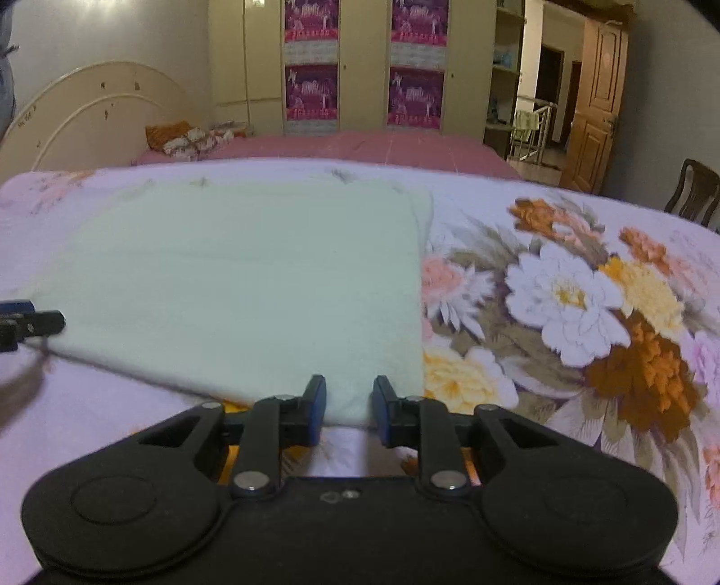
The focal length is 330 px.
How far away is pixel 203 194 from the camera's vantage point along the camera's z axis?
0.973 ft

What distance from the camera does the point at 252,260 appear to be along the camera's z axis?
215mm

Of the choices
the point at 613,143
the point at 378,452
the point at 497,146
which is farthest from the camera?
the point at 497,146

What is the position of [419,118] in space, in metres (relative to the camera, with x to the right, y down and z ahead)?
(0.470, -1.428, 2.208)

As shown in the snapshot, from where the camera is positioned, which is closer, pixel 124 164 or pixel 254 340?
pixel 254 340

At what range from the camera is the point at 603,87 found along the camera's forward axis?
1.844m

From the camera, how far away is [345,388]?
0.481 ft

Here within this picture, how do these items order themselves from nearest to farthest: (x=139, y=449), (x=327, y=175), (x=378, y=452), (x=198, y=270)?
(x=139, y=449)
(x=378, y=452)
(x=198, y=270)
(x=327, y=175)

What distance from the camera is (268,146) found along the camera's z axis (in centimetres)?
172.8

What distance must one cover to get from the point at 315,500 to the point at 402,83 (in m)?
2.622

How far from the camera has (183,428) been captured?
0.077m

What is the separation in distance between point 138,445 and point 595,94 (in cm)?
354.3

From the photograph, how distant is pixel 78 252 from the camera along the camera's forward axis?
0.222m

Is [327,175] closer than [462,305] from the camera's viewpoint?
No

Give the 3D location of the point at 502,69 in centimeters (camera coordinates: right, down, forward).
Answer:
(116.9, -191.1, 200.7)

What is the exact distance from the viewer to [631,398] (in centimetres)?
16.3

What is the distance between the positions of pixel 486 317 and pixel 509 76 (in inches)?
118.06

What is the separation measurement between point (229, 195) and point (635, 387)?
1.217 ft

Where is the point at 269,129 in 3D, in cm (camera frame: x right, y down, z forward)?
(-68.9, -141.9, 233.6)

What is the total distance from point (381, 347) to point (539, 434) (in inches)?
3.92

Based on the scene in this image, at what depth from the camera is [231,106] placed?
2212 mm

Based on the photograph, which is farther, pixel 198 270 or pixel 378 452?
pixel 198 270

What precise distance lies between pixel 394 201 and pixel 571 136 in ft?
11.947
